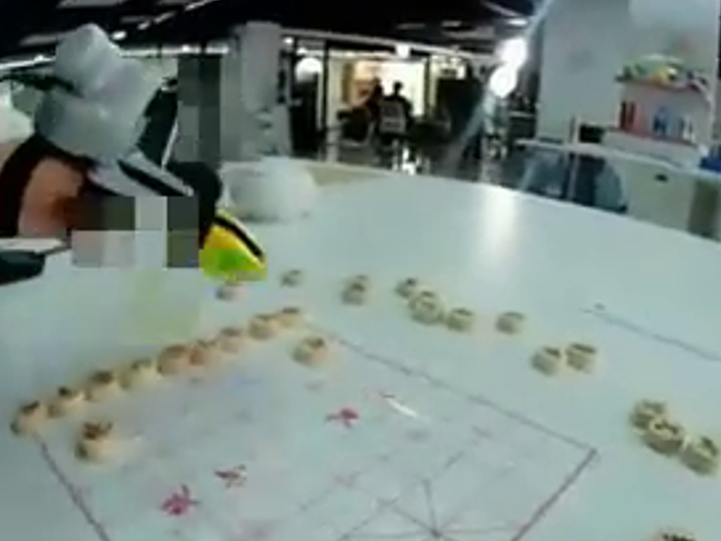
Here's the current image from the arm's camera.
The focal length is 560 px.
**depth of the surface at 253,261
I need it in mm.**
360 millimeters.

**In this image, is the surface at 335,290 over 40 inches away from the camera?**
No.

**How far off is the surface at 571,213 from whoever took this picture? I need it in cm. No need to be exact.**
102 centimeters.

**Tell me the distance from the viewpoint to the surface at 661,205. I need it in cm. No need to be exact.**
287 centimeters.

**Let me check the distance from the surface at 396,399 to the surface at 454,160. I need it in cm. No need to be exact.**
511 centimeters.

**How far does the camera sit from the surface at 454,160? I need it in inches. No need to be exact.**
207 inches.

